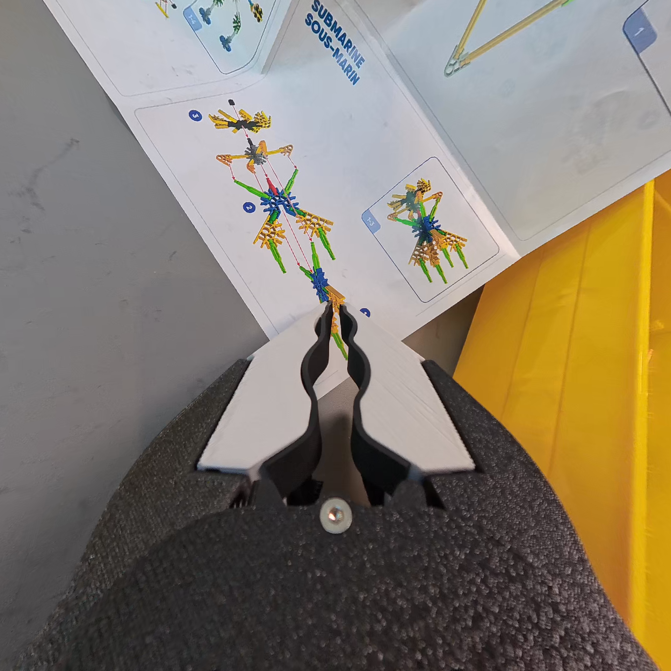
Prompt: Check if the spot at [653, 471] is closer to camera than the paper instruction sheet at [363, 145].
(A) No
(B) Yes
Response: A

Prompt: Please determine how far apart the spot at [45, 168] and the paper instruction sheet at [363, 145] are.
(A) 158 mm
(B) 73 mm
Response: A

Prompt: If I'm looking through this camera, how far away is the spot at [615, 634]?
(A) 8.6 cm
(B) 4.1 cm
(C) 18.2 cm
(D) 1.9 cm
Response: B

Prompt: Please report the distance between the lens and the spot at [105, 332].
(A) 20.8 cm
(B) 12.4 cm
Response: B

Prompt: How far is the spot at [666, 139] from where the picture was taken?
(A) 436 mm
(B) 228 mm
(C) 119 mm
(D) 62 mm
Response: C

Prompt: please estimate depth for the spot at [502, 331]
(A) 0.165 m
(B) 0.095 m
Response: A

